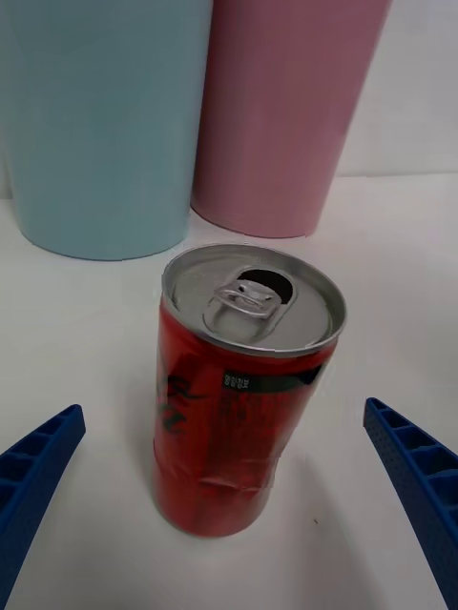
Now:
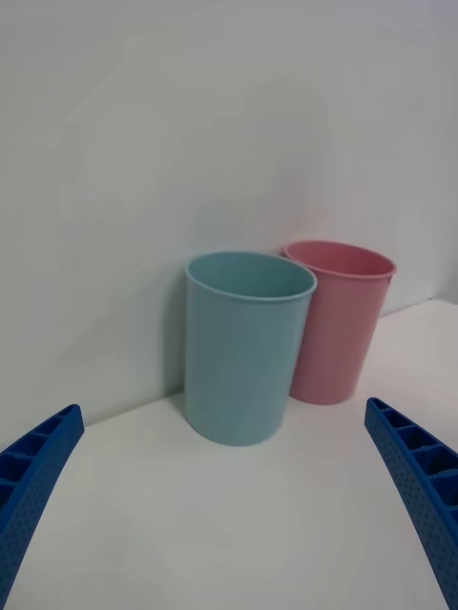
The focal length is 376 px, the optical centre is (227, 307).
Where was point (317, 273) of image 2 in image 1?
out of view
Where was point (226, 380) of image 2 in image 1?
[40, 96]
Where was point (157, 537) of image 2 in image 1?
out of view
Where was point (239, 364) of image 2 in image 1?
[55, 53]
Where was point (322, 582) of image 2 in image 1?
[127, 454]
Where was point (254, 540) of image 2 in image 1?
[31, 372]
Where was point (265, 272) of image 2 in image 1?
out of view
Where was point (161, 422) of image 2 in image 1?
out of view
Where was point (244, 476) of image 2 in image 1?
[80, 289]
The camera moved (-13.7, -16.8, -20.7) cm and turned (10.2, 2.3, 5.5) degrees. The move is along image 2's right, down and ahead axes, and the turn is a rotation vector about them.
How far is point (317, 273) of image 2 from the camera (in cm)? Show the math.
Same point in image 1: out of view, so can't triangulate
Estimated depth: about 50.1 cm
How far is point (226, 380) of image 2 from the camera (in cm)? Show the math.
Same point in image 1: (40, 96)
Lens distortion: small
With the camera's turn undone = (40, 96) rotated by (-10.2, -2.3, -5.5) degrees = (20, 191)
Parallax in x = 20 - 226 = -206 px
Pixels from centre = 20 - 227 = -207 px
Depth = (focal length * move right - pixels from centre * move ahead) / parallax = (376 * (-13.7) - (-207) * (-20.7)) / (-206) = (-5151.2 - 4284.9) / (-206) = -9436.1 / (-206) = 45.8 cm
